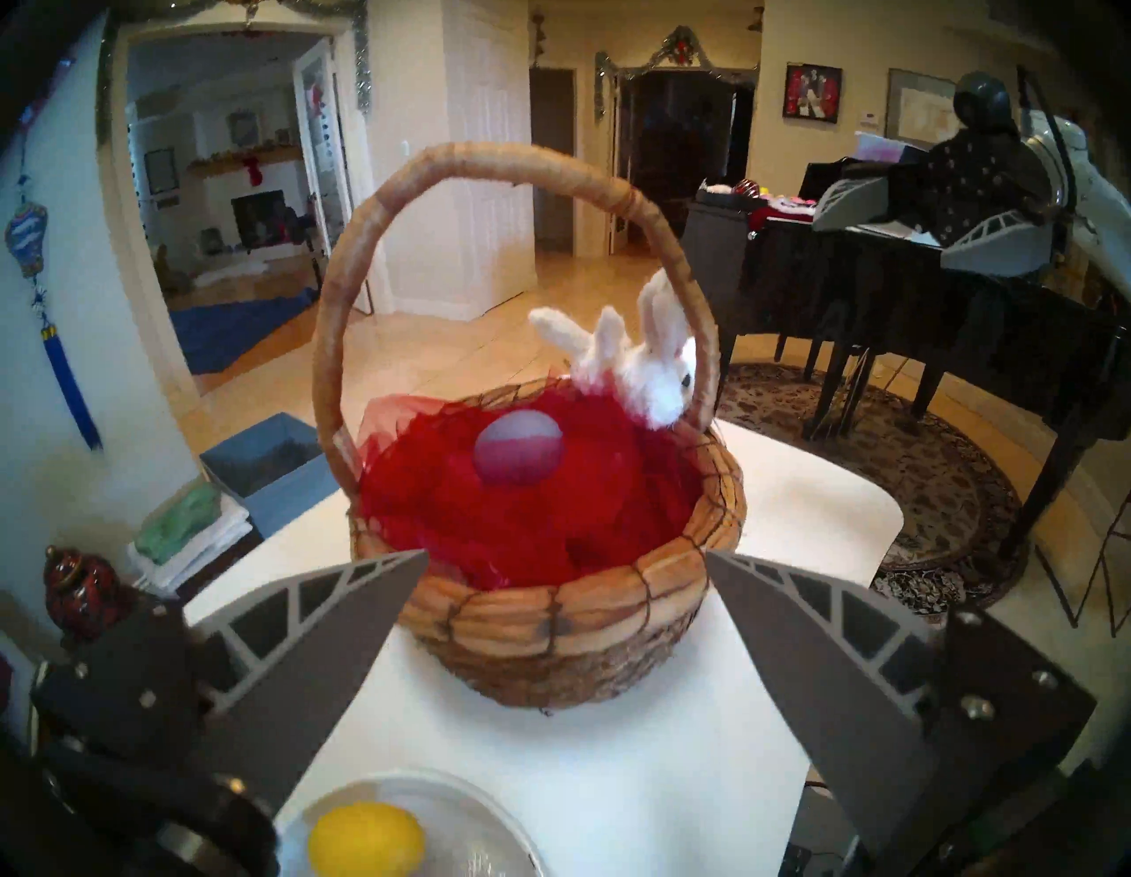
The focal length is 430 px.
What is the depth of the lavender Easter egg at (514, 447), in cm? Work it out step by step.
Physical size ≈ 4.8 cm
Endpoints: (473, 447), (562, 447)
Apparent size = 562 − 473 = 89 px
Distance from the camera = focal length × physical size ÷ apparent size = 430 × 4.8 ÷ 89 = 23.2 cm
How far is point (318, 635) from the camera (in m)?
0.071
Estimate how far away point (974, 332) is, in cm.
82.6
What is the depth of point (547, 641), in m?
0.174
